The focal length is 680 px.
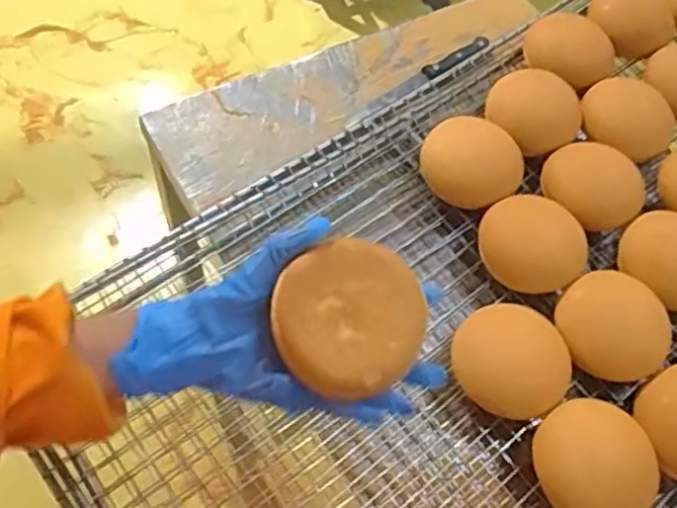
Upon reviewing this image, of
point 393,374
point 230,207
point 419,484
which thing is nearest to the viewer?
point 393,374

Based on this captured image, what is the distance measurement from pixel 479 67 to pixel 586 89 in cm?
12.1

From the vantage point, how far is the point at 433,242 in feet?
2.177

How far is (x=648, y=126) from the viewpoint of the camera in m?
0.705

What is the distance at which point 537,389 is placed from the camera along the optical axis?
0.552 metres

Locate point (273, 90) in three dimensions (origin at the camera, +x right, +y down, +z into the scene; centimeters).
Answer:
(-7.1, -17.9, 74.2)

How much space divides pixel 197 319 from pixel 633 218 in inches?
17.18

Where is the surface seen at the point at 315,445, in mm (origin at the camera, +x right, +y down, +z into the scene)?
(-18, 156, 552)

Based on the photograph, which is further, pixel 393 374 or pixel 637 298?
pixel 637 298

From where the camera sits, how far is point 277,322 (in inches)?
16.22

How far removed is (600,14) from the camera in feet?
2.516

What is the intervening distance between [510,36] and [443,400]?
45.6 cm

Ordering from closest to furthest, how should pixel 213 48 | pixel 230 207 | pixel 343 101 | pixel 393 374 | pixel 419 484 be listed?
pixel 393 374
pixel 419 484
pixel 230 207
pixel 343 101
pixel 213 48

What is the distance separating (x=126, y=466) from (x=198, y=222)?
0.739ft

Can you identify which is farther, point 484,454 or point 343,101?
point 343,101

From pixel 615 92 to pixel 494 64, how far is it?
0.135m

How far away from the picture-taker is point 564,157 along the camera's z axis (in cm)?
67.4

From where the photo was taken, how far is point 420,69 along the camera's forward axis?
30.39 inches

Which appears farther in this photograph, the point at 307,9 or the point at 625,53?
the point at 307,9

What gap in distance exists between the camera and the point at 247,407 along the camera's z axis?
1.836ft

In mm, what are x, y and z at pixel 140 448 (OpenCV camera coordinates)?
(-157, 154, 541)

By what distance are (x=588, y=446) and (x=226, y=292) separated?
12.20 inches

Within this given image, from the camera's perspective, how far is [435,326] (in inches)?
24.70
